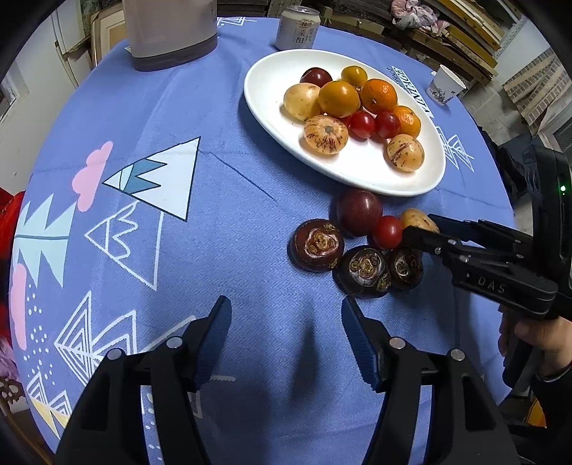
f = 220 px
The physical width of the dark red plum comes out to 1.5 in.
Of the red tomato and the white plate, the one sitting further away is the white plate.
